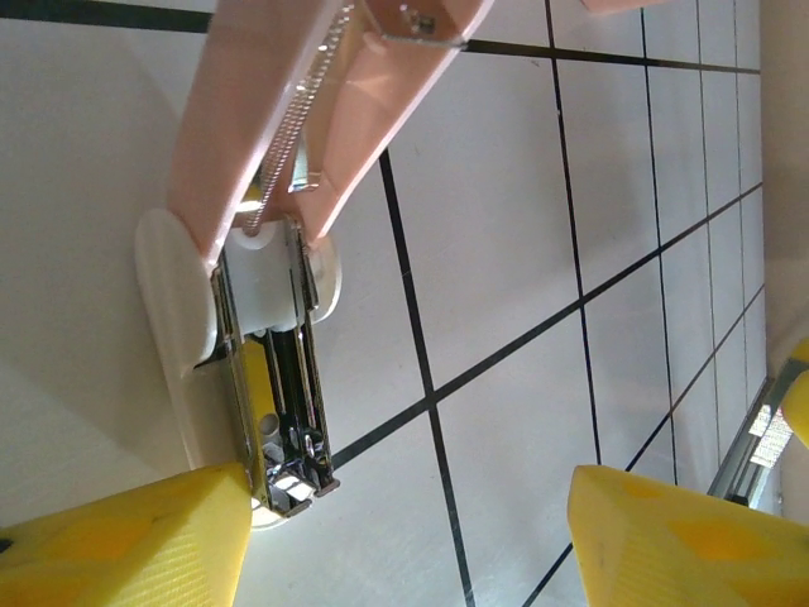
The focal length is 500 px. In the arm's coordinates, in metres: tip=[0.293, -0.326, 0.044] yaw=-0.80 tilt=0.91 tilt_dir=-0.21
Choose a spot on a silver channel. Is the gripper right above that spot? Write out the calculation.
Silver channel: at (285, 381)
Going straight down, the gripper lands at: (304, 451)
Offset right in the image ≈ -0.018 m
Offset up in the image ≈ 0.020 m
Image right, in the arm's axes = (cos(yaw), sin(yaw)) = (cos(-0.80), sin(-0.80)) = (0.697, -0.717)
Image up, in the arm's axes = (-sin(yaw), cos(yaw)) = (0.717, 0.697)
Move = offset right * image right + offset up * image up = -0.018 * (0.697, -0.717) + 0.020 * (0.717, 0.697) = (0.002, 0.027) m
New position = tip + move = (0.293, -0.326) + (0.002, 0.027) = (0.295, -0.299) m
Length of the move = sqrt(0.002^2 + 0.027^2) = 0.027 m
Lined up (within 0.02 m)? 0.027 >= 0.02, so no
